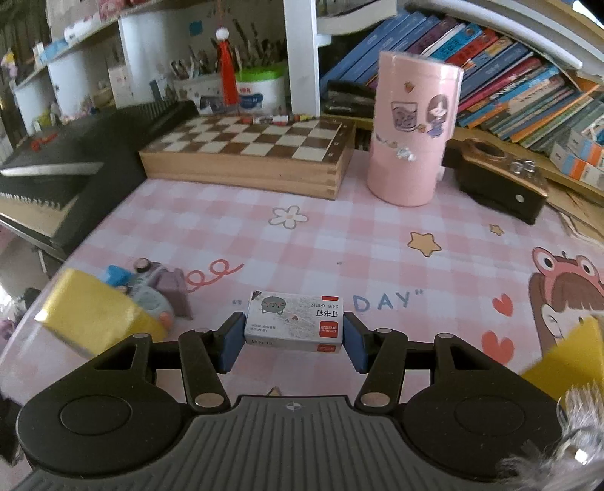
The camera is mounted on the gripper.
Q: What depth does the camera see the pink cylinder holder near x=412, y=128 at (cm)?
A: ~23.5 centimeters.
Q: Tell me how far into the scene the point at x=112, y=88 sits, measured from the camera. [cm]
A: ~55.4 centimeters.
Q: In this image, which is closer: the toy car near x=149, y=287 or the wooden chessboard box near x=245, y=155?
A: The toy car.
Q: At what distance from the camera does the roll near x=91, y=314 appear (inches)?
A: ~5.1 inches.
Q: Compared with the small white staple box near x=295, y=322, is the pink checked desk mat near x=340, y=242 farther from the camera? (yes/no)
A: Yes.
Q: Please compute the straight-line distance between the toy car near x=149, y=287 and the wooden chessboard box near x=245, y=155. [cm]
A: ~18.7 centimeters.
